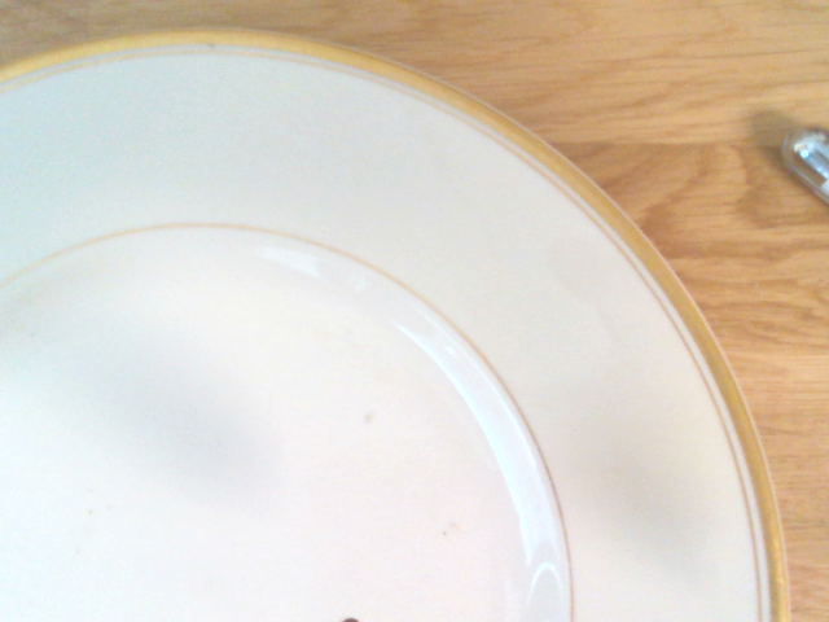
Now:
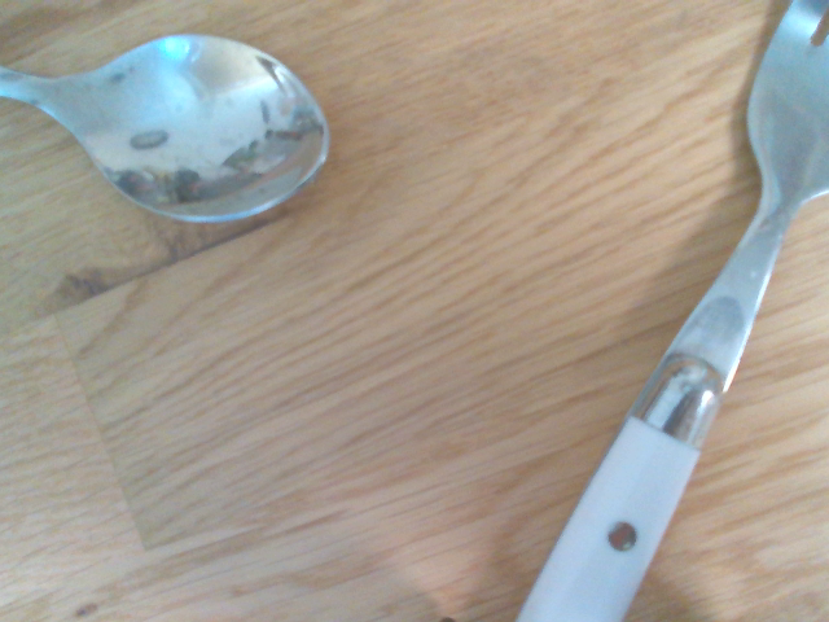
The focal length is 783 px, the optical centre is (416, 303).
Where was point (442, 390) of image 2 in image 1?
out of view
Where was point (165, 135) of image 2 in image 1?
out of view
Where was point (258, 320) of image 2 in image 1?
out of view
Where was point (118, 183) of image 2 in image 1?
out of view
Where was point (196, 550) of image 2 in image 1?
out of view
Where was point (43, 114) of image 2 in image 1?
out of view
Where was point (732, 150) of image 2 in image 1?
out of view
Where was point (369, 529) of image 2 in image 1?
out of view
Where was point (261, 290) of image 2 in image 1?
out of view
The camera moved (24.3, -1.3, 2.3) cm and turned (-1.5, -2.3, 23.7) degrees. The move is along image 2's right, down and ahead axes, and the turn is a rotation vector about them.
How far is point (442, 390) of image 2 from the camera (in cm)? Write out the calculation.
Same point in image 1: out of view, so can't triangulate
Depth ≈ 14.8 cm
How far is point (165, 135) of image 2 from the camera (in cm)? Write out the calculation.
Same point in image 1: out of view, so can't triangulate
Depth ≈ 13.6 cm
